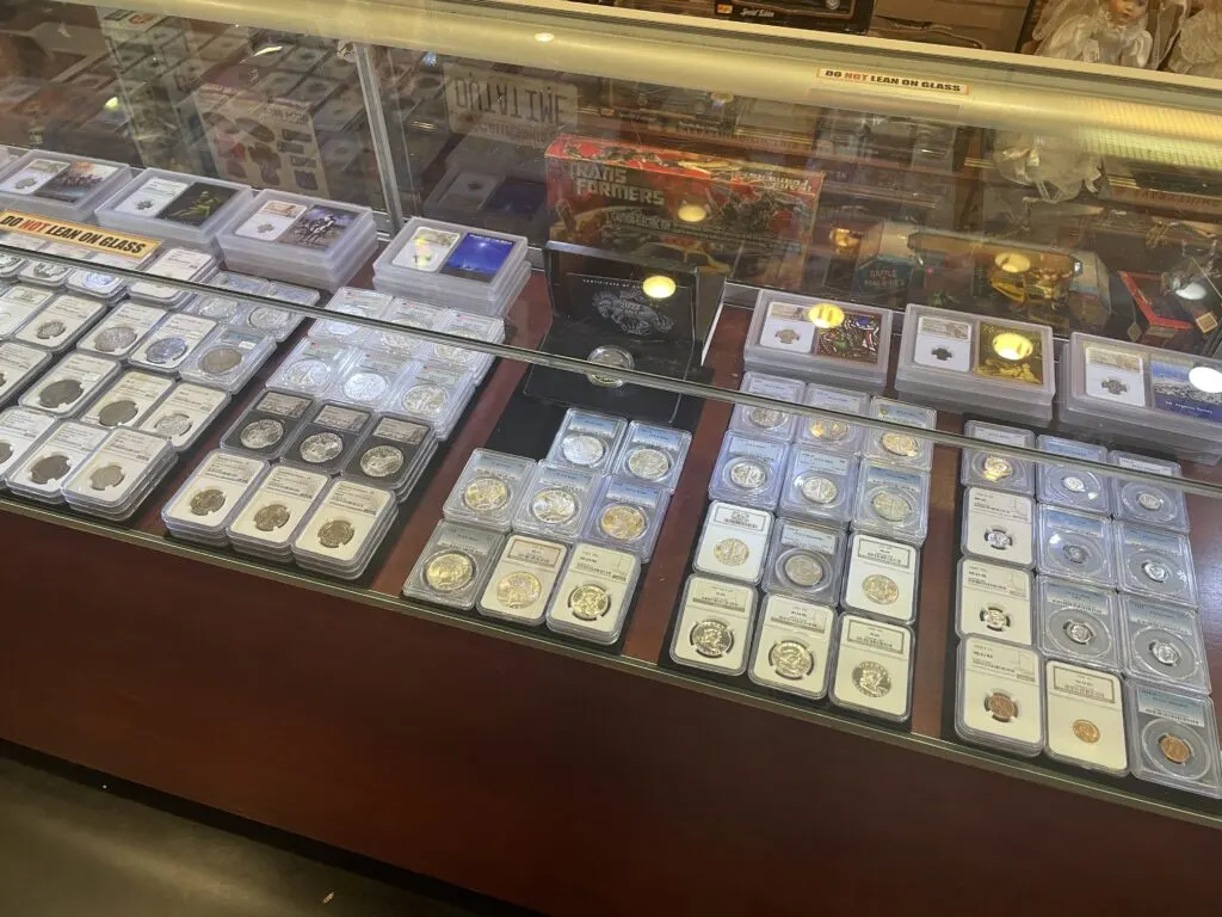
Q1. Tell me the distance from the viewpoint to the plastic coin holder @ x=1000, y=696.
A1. Approximately 69.6 centimetres

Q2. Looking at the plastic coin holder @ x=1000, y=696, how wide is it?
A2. Approximately 5.3 centimetres

